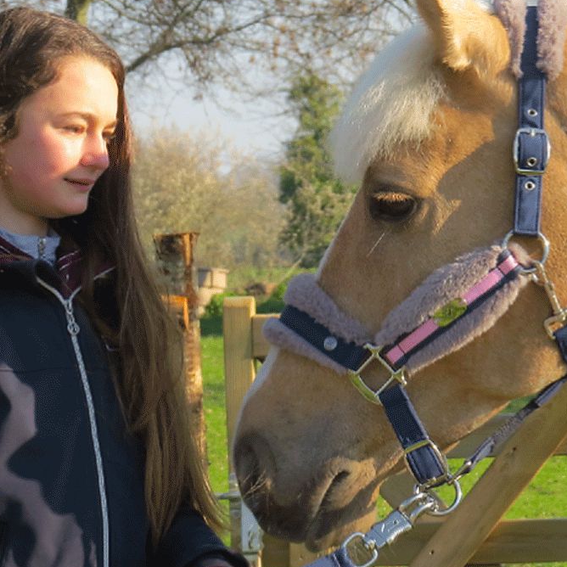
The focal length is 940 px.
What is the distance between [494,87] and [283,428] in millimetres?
803

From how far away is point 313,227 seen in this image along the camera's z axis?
64.9 ft

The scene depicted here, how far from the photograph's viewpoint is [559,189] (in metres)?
1.83

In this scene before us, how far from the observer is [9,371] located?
1748mm

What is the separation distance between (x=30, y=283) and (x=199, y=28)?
815 centimetres

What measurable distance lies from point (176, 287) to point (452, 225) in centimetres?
361

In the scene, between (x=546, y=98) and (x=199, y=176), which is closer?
(x=546, y=98)

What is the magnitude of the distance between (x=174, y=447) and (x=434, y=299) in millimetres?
635

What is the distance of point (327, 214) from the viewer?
62.8ft

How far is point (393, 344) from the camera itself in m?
1.85

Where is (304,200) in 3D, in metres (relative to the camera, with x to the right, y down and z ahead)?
(0.45, -1.77, 20.04)

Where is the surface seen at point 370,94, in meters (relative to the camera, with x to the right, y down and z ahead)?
(0.17, -0.38, 1.87)

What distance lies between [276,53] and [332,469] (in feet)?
27.5

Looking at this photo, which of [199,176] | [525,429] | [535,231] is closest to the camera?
[535,231]

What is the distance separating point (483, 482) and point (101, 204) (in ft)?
5.26

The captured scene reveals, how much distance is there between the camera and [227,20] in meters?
9.62

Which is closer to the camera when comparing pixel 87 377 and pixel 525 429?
pixel 87 377

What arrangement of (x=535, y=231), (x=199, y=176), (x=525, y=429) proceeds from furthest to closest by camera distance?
(x=199, y=176) → (x=525, y=429) → (x=535, y=231)

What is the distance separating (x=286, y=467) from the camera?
1.91 m

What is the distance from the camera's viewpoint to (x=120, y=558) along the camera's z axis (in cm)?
179

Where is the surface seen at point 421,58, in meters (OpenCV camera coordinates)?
(0.27, -0.45, 1.86)

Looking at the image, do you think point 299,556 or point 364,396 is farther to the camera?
point 299,556

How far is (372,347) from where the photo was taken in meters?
1.86
